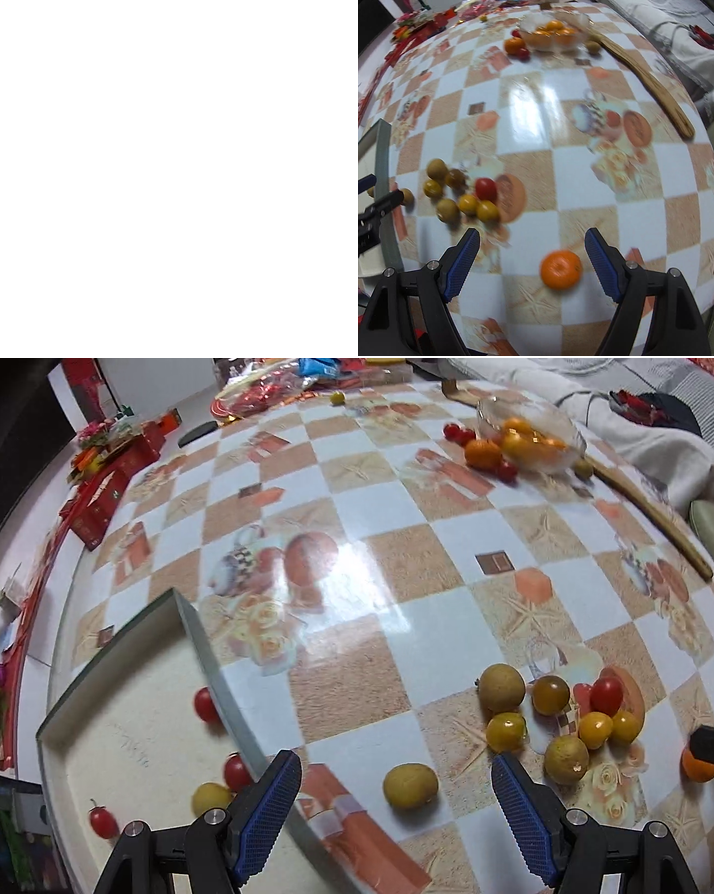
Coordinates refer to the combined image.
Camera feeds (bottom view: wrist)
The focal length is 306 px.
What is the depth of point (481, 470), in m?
0.245
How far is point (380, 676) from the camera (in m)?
0.177
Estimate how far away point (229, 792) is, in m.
0.135
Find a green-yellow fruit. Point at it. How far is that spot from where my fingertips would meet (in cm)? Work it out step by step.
Where the fingertips would meet: at (394, 752), depth ≈ 13.1 cm
Green-yellow fruit: at (410, 786), depth ≈ 13.6 cm
Ahead = object depth − fingertip depth = 13.6 − 13.1 = 0.5 cm
Right of the fingertips ≈ 0.7 cm
Down from the fingertips ≈ 1.8 cm
Straight-line distance = √(ahead² + right² + down²) = √(0.5² + 0.7² + 1.8²) = 2.0 cm
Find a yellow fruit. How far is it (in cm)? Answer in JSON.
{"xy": [209, 798], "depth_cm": 12.7}
